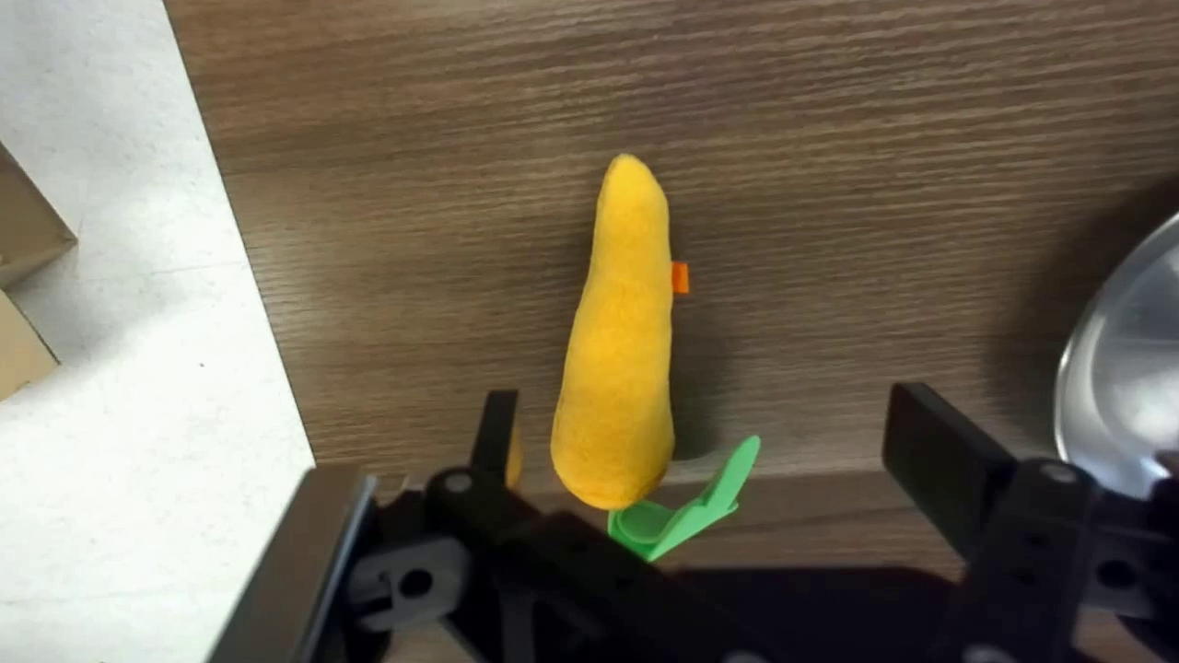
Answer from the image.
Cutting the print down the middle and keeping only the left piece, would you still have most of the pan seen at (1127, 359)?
No
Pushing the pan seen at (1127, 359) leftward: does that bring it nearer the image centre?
Yes
